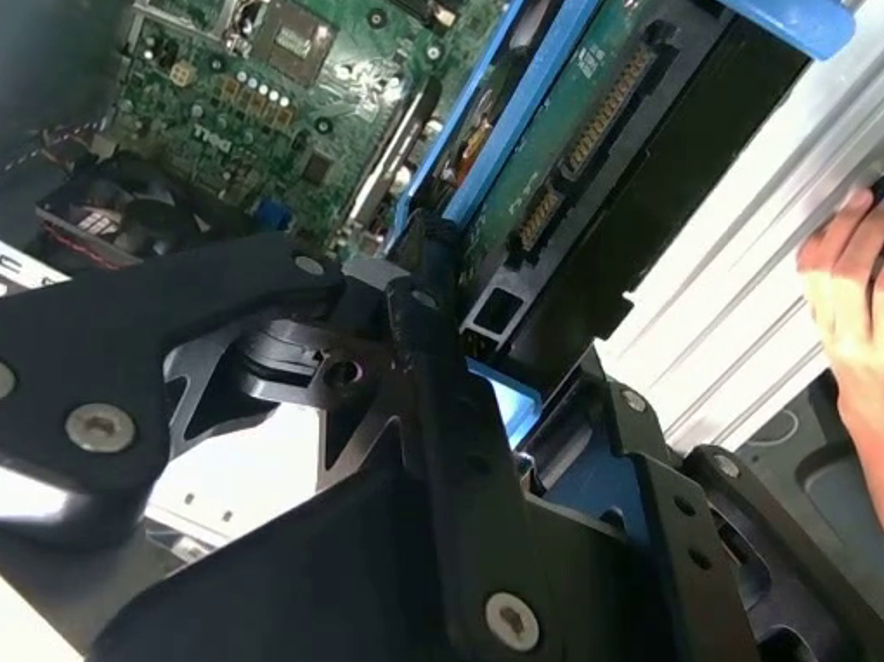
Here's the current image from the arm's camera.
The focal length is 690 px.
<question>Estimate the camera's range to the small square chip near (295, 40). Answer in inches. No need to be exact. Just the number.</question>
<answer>16</answer>
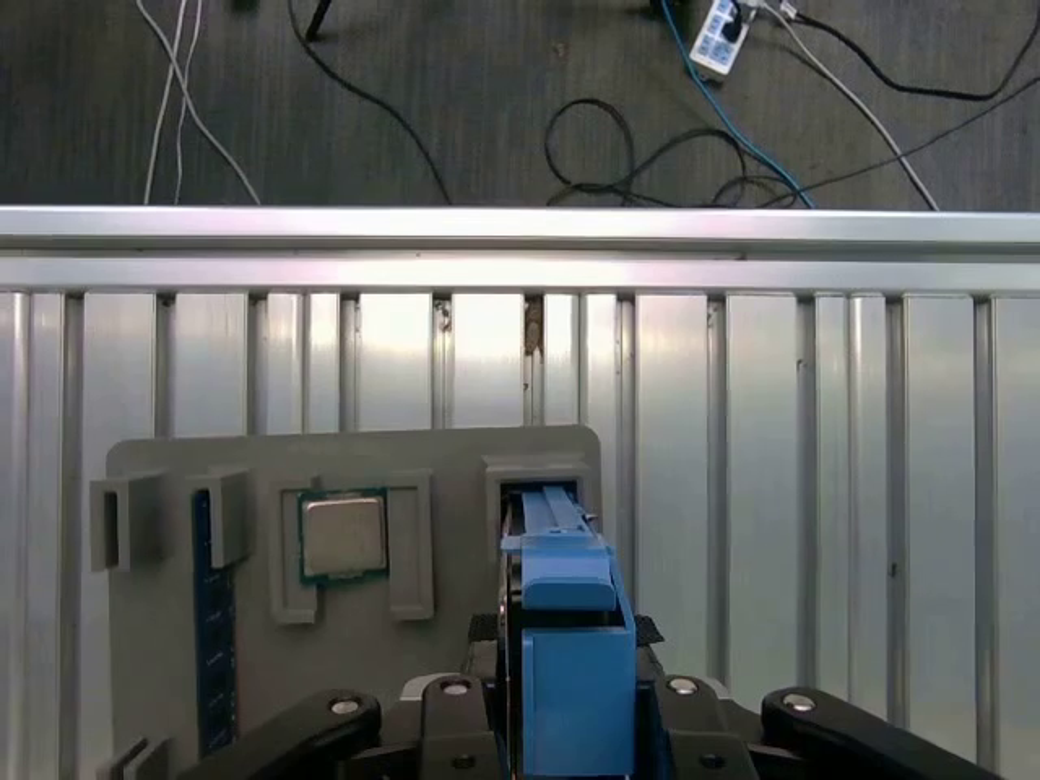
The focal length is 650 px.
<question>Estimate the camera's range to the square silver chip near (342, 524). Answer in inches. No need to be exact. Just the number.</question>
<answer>10</answer>
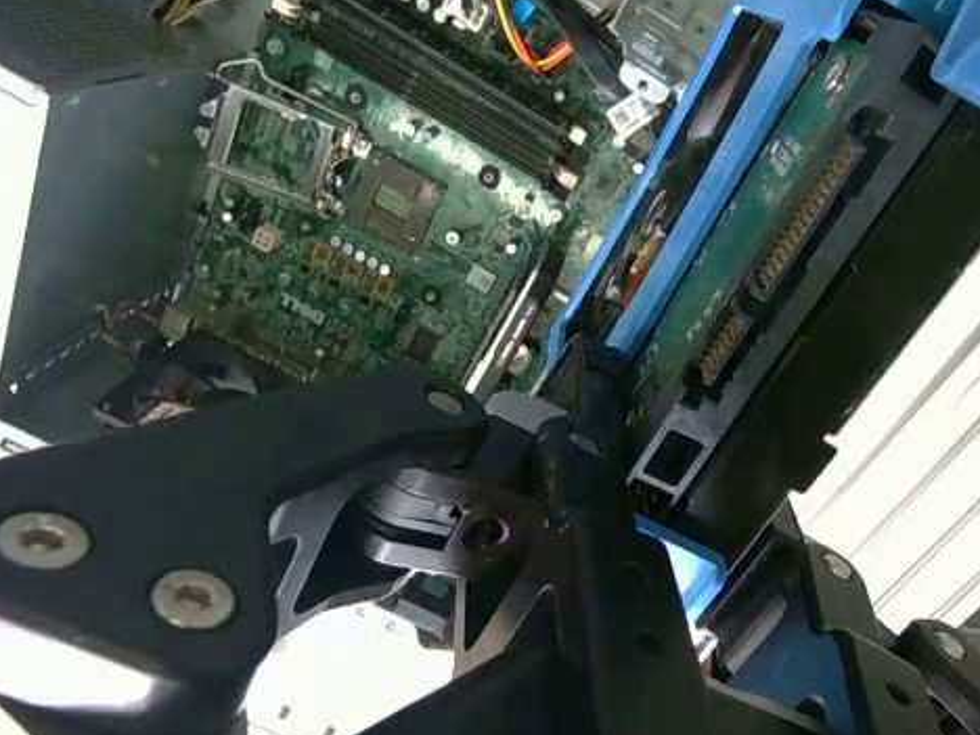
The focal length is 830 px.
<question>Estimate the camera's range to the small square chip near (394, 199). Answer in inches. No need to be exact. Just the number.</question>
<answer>17</answer>
